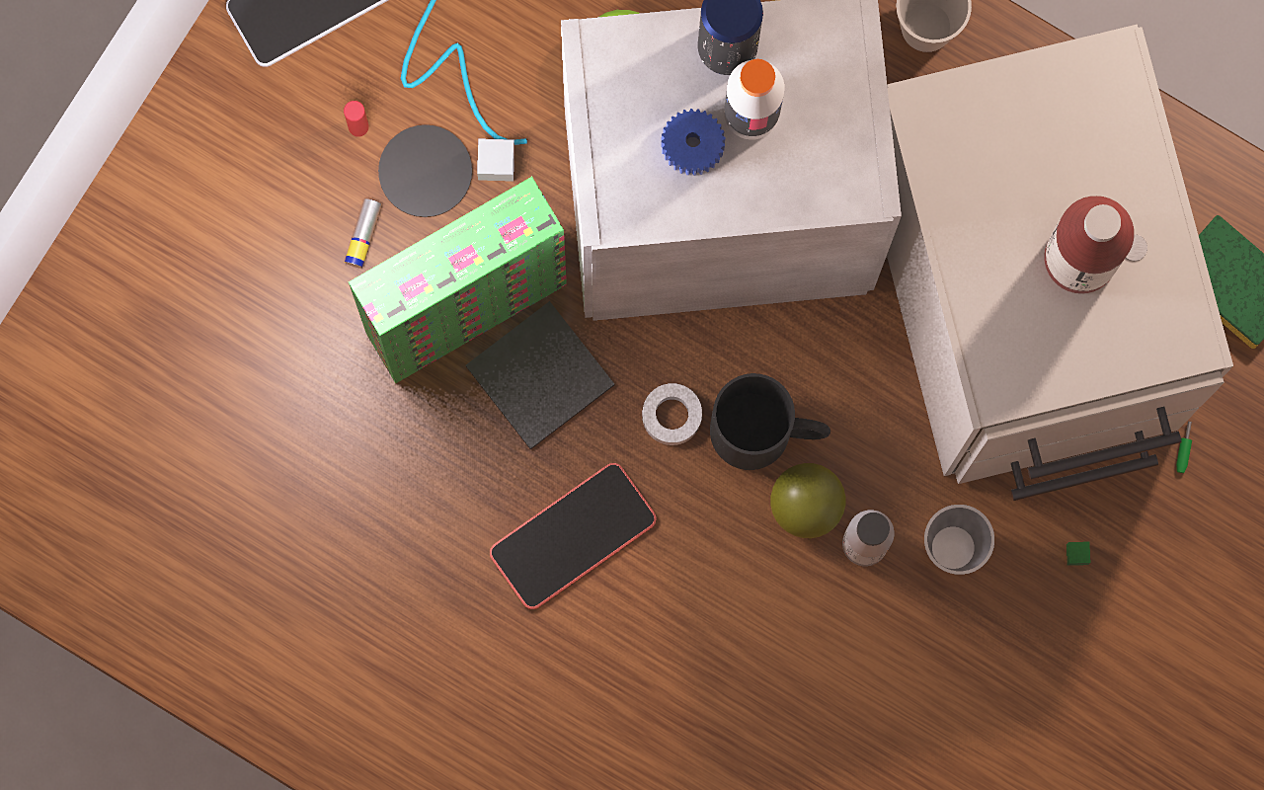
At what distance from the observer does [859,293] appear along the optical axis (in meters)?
4.11

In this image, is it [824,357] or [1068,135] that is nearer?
[1068,135]

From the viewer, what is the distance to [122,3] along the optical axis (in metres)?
4.82

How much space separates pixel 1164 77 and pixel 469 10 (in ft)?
3.31

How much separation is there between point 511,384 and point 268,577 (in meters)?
0.30

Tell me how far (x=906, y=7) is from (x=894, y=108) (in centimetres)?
34.2

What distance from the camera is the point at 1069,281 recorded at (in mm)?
3746

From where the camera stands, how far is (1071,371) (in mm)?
3776

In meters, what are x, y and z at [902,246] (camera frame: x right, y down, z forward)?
(0.252, -0.139, 3.975)

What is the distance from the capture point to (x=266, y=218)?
4.12 m

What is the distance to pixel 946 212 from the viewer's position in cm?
379.6

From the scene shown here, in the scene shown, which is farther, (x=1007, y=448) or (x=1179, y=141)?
(x=1179, y=141)

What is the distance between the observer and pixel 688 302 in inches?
159.99

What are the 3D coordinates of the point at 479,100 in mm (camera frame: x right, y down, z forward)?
(-149, -287, 4144)

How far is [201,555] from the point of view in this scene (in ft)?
13.38

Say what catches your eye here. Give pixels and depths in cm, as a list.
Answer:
- mug (757,422): 409.6 cm
- gear (686,153): 372.4 cm

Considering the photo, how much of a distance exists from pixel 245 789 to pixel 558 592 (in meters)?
0.76
